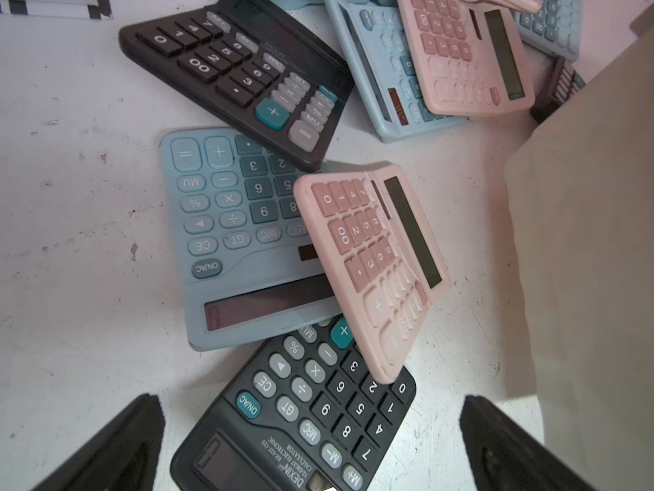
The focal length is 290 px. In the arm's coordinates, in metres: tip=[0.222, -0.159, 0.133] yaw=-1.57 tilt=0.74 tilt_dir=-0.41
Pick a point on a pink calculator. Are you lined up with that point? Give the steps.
Pink calculator: at (376, 265)
Where the gripper would land if lowered straight down: (274, 364)
Gap right in the picture ≈ 0.056 m
Gap up in the picture ≈ 0.059 m
Picture right, in the arm's axes = (cos(yaw), sin(yaw)) = (cos(-1.57), sin(-1.57)) = (0.001, -1.000)
Picture up, in the arm's axes = (-sin(yaw), cos(yaw)) = (1.000, 0.001)
Move = gap right * picture right + gap up * picture up = 0.056 * (0.001, -1.000) + 0.059 * (1.000, 0.001) = (0.059, -0.056) m
Target = tip + move = (0.222, -0.159) + (0.059, -0.056) = (0.281, -0.215) m
Length of the move = sqrt(0.059^2 + (-0.056)^2) = 0.081 m
Lined up (within 0.02 m)? 0.081 >= 0.02, so no
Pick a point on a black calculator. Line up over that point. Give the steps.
Black calculator: at (295, 433)
Where the gripper would land if lowered straight down: (274, 364)
Gap right in the picture ≈ 0.015 m
Gap up in the picture ≈ -0.041 m
Picture right, in the arm's axes = (cos(yaw), sin(yaw)) = (cos(-1.57), sin(-1.57)) = (0.001, -1.000)
Picture up, in the arm's axes = (-sin(yaw), cos(yaw)) = (1.000, 0.001)
Move = gap right * picture right + gap up * picture up = 0.015 * (0.001, -1.000) + (-0.041) * (1.000, 0.001) = (-0.041, -0.015) m
Target = tip + move = (0.222, -0.159) + (-0.041, -0.015) = (0.181, -0.174) m
Length of the move = sqrt((-0.041)^2 + (-0.015)^2) = 0.044 m
Lined up to begin with (within 0.02 m)? 0.044 >= 0.02, so no
